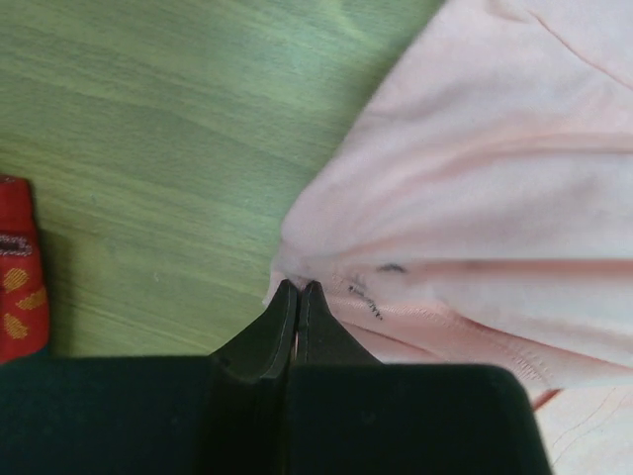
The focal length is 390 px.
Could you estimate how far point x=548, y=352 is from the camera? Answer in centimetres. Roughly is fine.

Around 16cm.

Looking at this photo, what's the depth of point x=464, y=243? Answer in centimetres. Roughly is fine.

15cm, roughly.

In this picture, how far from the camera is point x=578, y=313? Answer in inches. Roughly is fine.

Point x=578, y=313 sits about 6in away.

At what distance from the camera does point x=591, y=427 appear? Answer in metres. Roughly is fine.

It's about 0.18m away.

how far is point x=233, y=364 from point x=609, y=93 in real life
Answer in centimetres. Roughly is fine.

roughly 15cm

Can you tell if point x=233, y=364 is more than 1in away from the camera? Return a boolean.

True

